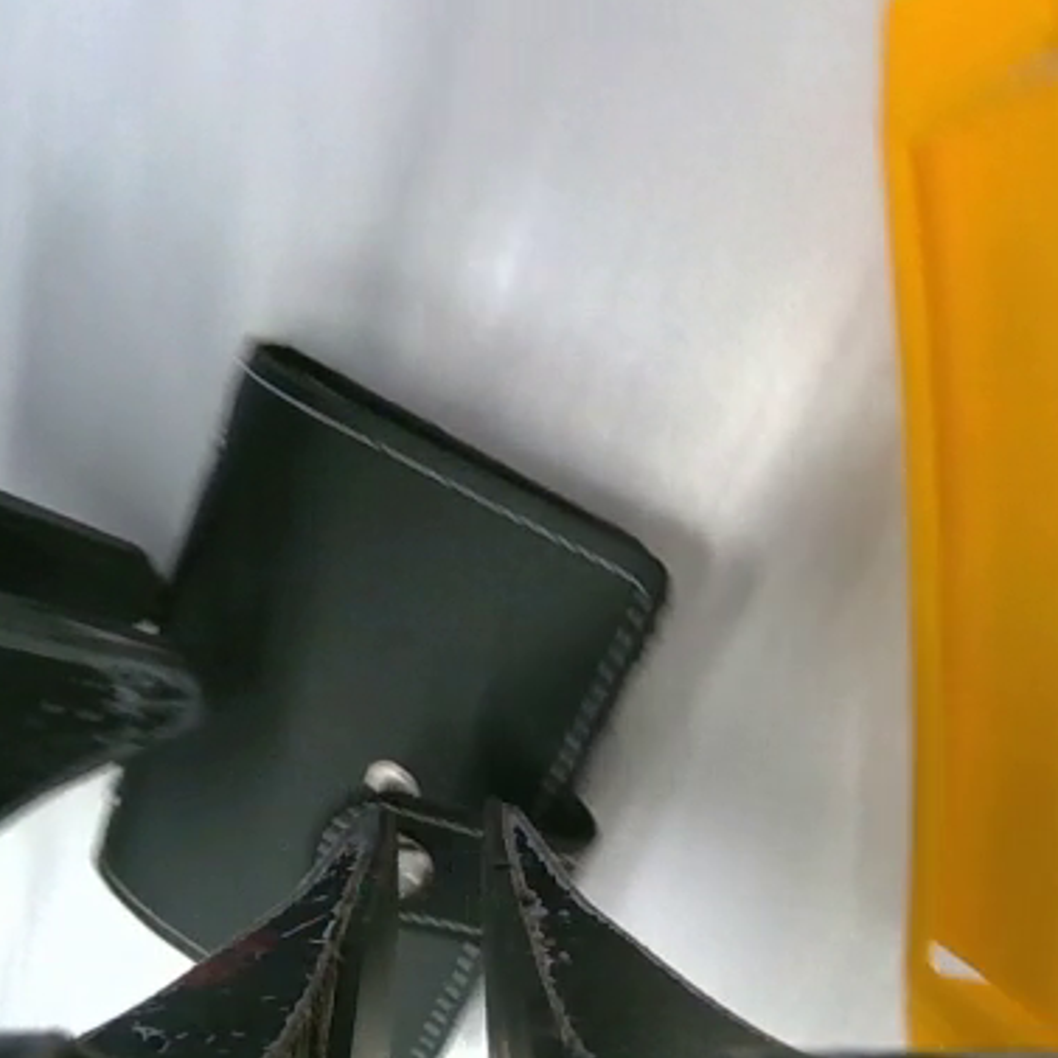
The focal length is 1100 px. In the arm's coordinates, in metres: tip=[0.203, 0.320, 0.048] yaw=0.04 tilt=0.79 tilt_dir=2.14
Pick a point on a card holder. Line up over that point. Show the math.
Card holder: pixel (385, 599)
Spot straight below the gripper: (496, 793)
Gap right in the image: about -0.018 m
Gap up in the image: about 0.028 m
Image right, in the arm's axes = (cos(yaw), sin(yaw)) = (cos(0.04), sin(0.04)) = (0.999, 0.040)
Image up, in the arm's axes = (-sin(yaw), cos(yaw)) = (-0.040, 0.999)
Move = gap right * image right + gap up * image up = -0.018 * (0.999, 0.040) + 0.028 * (-0.040, 0.999) = (-0.019, 0.027) m
Goal = tip + move = (0.203, 0.320) + (-0.019, 0.027) = (0.184, 0.347) m
Length of the move = sqrt((-0.019)^2 + 0.027^2) = 0.033 m
Lined up before moving (within 0.02 m)? 0.033 >= 0.02, so no
